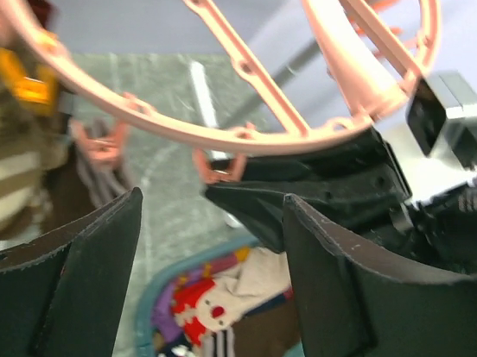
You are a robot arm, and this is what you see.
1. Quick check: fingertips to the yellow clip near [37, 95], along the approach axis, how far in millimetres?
around 74 mm
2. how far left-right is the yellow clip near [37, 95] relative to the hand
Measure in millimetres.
107 mm left
